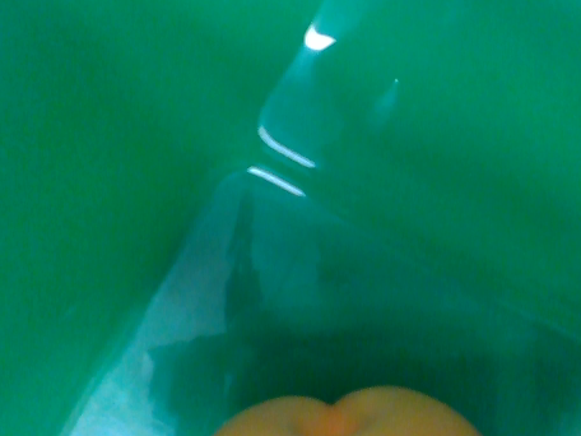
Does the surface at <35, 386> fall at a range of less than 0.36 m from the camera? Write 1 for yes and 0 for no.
1

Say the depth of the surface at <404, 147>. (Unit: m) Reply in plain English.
0.170 m or so.

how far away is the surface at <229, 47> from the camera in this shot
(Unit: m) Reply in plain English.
It's roughly 0.172 m from the lens.

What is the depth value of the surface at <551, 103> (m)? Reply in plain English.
Somewhere near 0.167 m.

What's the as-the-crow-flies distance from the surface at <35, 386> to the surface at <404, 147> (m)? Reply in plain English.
That's roughly 0.092 m.

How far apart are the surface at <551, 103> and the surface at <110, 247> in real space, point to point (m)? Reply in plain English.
Approximately 0.099 m.

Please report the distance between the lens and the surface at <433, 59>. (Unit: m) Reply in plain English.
0.170 m.

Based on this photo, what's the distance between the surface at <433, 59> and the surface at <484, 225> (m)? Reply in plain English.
Approximately 0.038 m.

